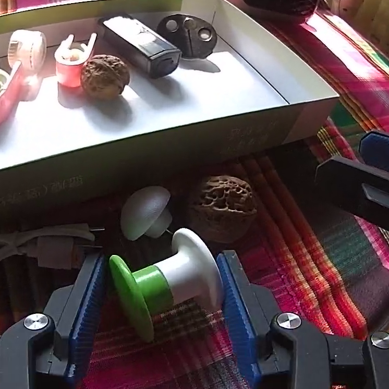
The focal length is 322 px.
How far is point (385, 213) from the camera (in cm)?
8.6
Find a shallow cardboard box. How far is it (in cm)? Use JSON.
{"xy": [109, 170], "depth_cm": 13.3}
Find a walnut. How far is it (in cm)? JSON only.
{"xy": [220, 207], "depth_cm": 13.1}
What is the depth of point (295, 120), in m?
0.173
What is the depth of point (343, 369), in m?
0.061
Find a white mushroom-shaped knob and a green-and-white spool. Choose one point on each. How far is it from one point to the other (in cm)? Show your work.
White mushroom-shaped knob: at (145, 209), depth ≈ 12.4 cm
Green-and-white spool: at (165, 284), depth ≈ 10.3 cm
Gap in the image plane ≈ 2.5 cm
Depth gap = 12.4 - 10.3 = 2.1 cm
Distance = √(gap in the image plane² + depth gap²) = √(2.5² + 2.1²) = 3.3 cm
